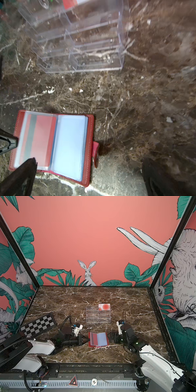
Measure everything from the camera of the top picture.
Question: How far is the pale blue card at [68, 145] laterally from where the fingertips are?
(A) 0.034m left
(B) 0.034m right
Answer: (A)

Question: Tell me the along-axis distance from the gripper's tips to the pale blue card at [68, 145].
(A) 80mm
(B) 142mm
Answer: (A)

